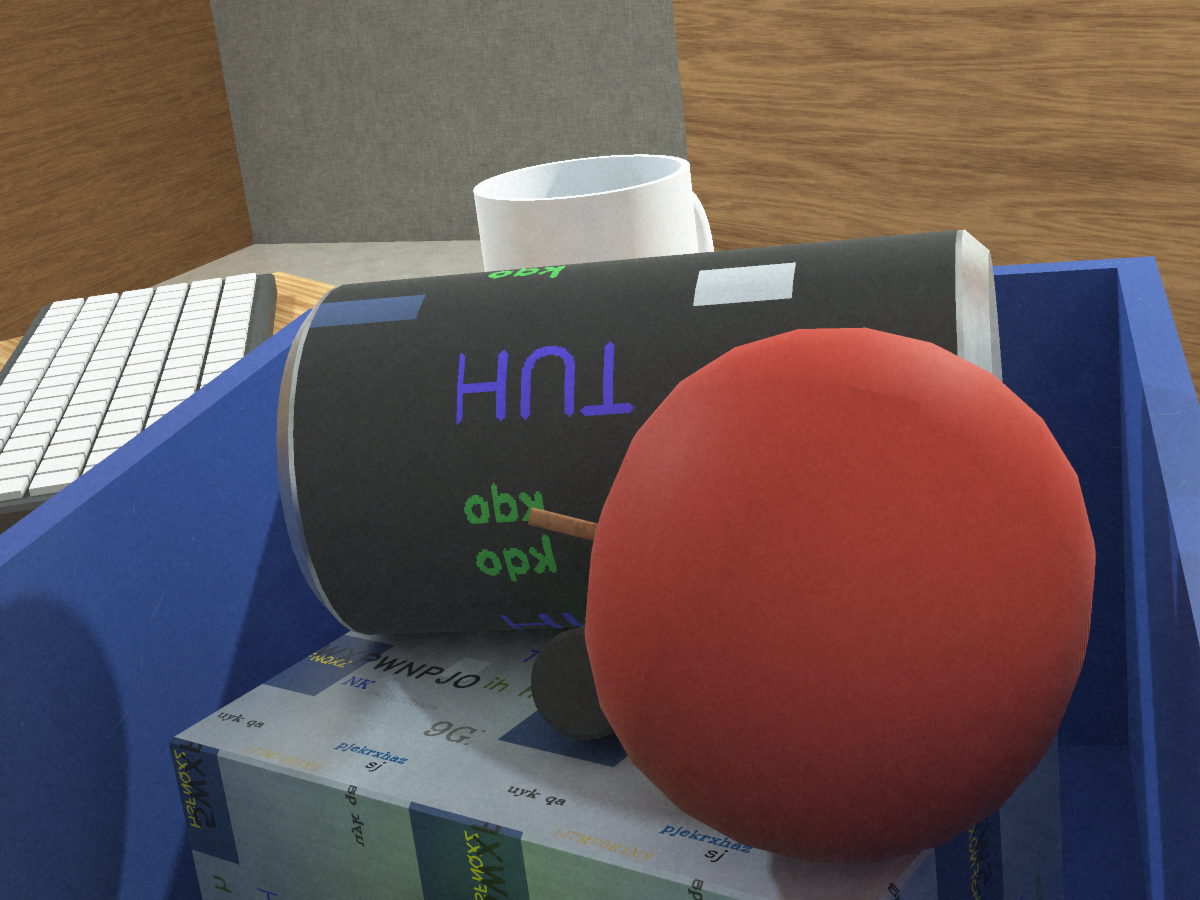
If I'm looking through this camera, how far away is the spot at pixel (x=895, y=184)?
About 109.7cm.

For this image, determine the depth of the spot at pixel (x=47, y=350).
About 87.8cm.

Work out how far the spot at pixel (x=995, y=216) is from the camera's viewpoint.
About 103.8cm.

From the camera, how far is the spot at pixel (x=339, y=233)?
About 480.1cm.

